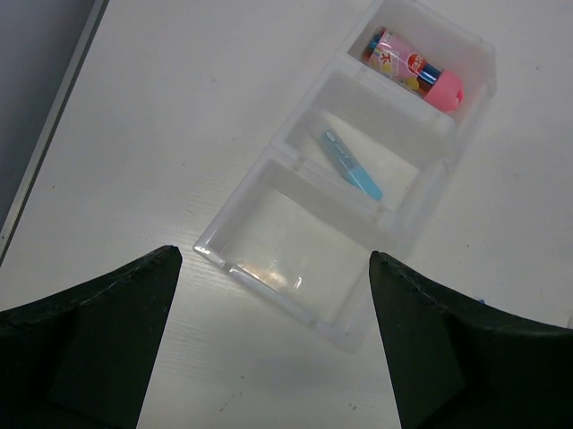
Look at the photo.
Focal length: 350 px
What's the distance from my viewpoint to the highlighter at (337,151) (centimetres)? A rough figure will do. roughly 40 centimetres
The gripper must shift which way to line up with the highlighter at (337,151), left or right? right
